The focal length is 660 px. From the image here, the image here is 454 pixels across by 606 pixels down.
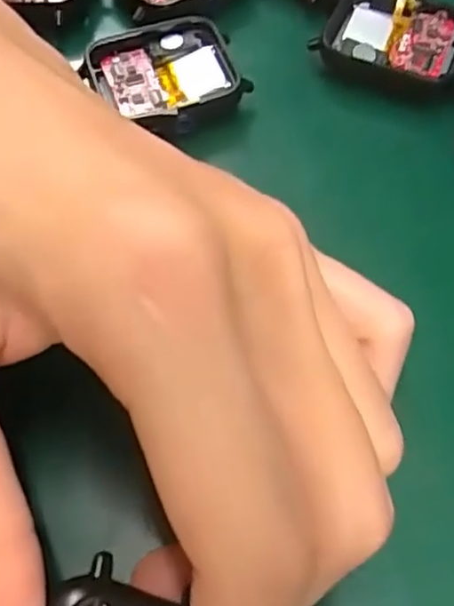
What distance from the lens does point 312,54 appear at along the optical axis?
0.695 ft

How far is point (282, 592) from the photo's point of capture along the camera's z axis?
0.093m

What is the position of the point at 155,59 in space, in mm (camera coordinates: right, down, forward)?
(-22, -76, 206)

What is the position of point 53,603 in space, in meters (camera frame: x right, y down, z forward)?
(-0.029, 0.050, 0.108)

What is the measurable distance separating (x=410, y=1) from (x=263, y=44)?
0.048m

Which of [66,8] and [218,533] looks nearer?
[218,533]

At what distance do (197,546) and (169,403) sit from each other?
20 mm

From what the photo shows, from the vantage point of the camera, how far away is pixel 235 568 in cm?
9.1

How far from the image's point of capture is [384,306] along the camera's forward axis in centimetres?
15.0

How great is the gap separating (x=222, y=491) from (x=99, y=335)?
0.095 ft

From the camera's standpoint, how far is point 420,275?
23.2 centimetres

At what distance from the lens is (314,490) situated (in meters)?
0.109

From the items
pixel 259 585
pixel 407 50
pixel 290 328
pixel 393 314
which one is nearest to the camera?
pixel 259 585

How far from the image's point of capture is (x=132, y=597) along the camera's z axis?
11.5cm

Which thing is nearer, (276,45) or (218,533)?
(218,533)

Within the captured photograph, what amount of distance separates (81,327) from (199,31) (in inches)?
5.54

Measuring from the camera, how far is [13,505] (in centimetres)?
10.8

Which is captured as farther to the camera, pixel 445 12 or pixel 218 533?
pixel 445 12

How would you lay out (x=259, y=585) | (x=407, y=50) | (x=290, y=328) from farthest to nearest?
(x=407, y=50), (x=290, y=328), (x=259, y=585)

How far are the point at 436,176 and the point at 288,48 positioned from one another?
0.063 m

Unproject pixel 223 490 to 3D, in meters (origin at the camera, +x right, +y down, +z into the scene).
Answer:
(-0.001, 0.026, 0.092)

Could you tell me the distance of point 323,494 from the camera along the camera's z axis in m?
0.110
